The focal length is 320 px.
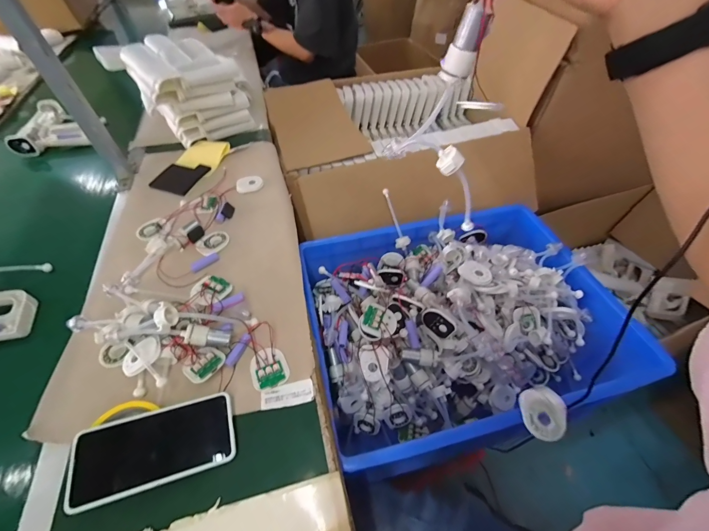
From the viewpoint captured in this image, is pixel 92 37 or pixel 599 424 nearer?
pixel 599 424

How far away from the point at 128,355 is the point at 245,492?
0.241 metres

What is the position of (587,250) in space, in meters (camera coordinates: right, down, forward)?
(0.966, -0.064, 1.320)

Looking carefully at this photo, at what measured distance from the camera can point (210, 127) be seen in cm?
77.3

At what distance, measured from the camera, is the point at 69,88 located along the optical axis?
0.569m

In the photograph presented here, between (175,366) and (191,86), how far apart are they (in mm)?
584

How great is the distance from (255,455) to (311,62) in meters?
1.356

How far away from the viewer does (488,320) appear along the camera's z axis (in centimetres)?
57.7

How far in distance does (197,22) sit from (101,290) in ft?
4.991

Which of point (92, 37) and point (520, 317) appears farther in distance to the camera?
point (92, 37)

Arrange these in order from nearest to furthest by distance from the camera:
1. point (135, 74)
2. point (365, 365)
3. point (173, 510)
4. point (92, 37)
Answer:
1. point (173, 510)
2. point (365, 365)
3. point (135, 74)
4. point (92, 37)

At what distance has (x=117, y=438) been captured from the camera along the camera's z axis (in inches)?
14.62

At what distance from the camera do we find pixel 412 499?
54.9 cm

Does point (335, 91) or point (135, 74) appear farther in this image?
point (335, 91)

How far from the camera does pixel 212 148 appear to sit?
0.751m

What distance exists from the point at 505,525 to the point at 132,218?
853mm

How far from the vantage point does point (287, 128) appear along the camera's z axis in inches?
35.88

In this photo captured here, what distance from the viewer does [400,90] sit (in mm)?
1055

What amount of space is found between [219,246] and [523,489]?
1183 millimetres

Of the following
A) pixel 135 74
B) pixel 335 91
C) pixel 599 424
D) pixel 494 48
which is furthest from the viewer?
pixel 599 424

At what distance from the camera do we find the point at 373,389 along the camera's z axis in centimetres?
54.7

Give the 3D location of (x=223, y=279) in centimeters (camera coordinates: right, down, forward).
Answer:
(-21.0, 2.3, 51.1)

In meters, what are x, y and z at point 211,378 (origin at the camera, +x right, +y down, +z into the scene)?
(-0.198, 0.156, 0.442)
